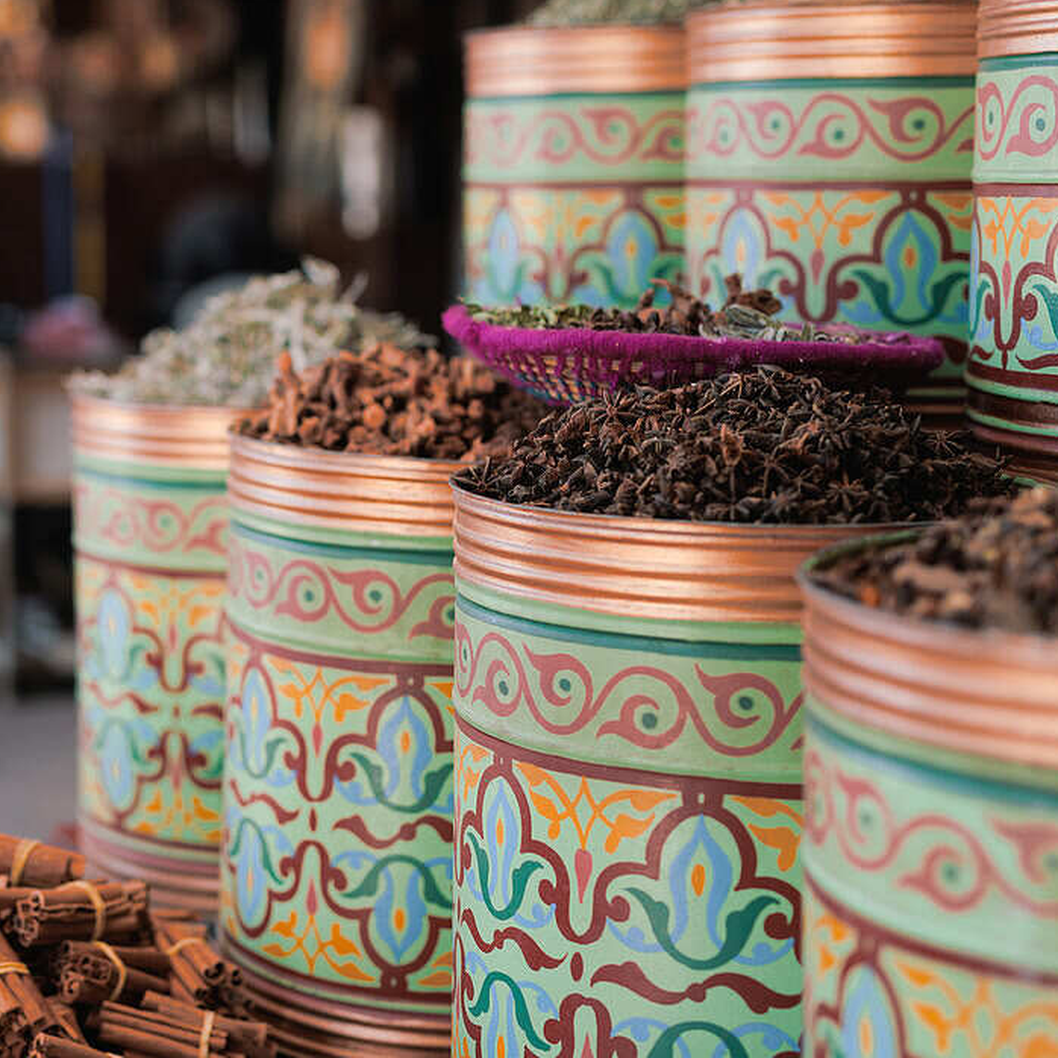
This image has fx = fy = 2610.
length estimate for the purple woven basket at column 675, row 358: 0.28 m
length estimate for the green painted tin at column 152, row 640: 0.35 m
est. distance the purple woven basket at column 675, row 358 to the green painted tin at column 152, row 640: 0.53 m
